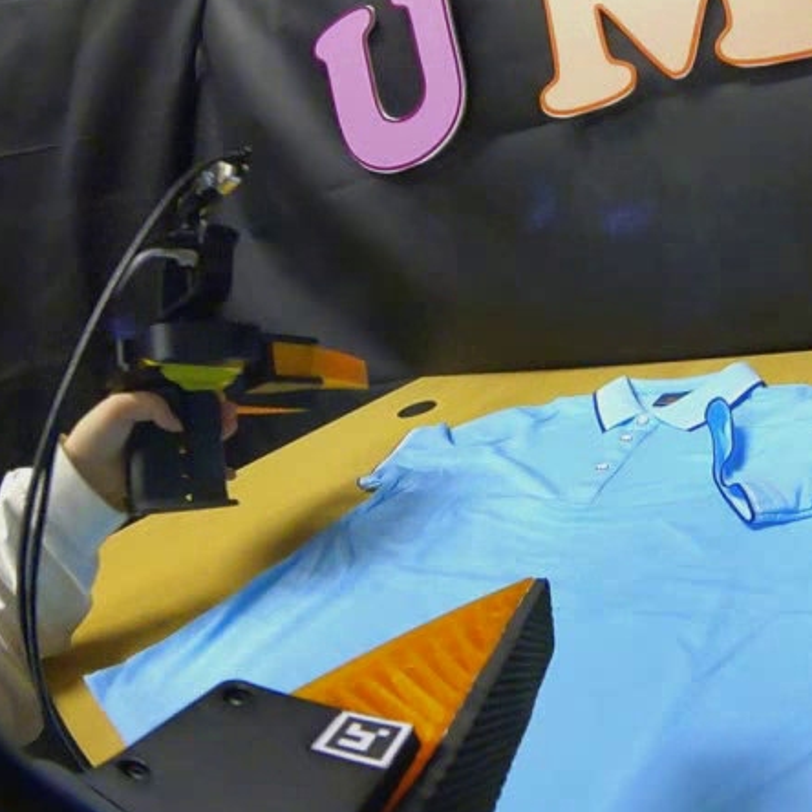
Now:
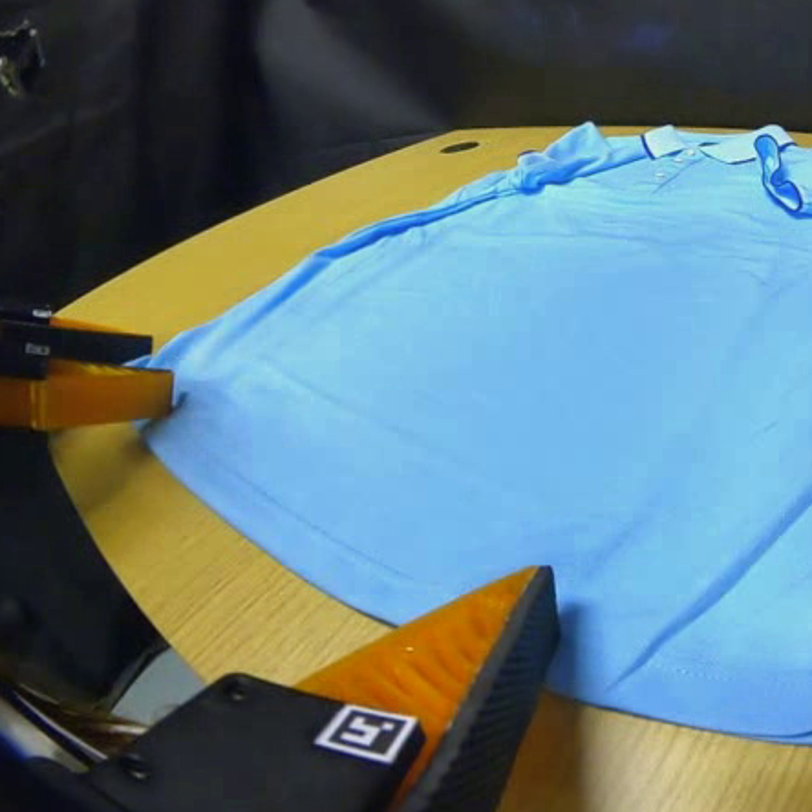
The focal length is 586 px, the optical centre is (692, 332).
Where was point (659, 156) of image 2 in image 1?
[609, 427]
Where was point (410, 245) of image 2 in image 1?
[338, 582]
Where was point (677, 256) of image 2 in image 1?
[607, 619]
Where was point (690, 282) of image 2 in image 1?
[615, 669]
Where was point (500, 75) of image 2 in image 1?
[448, 316]
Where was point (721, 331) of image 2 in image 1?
[641, 757]
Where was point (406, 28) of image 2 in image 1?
[348, 266]
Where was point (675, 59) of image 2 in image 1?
[622, 284]
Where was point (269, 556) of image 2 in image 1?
out of view
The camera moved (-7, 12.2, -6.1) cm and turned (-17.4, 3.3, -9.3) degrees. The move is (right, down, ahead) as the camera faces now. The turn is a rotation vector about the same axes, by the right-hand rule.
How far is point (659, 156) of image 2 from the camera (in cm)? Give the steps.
In image 1: (609, 427)
Lens distortion: too large to triangulate
Estimated depth ≈ 58.0 cm
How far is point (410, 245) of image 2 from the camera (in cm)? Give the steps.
In image 1: (338, 582)
Lens distortion: too large to triangulate
Estimated depth ≈ 39.1 cm
